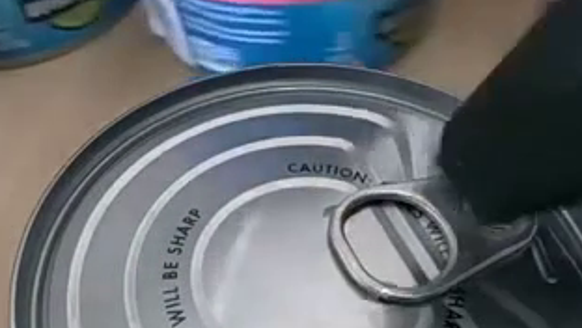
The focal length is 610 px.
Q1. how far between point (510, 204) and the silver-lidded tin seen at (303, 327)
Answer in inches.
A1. 1.2

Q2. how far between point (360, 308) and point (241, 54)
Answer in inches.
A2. 3.3

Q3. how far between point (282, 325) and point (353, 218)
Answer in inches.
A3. 0.7

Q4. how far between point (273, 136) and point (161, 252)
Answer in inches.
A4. 1.0

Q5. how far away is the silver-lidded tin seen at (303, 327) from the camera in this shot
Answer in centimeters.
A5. 7.8

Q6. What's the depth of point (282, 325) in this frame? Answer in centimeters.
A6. 7.8

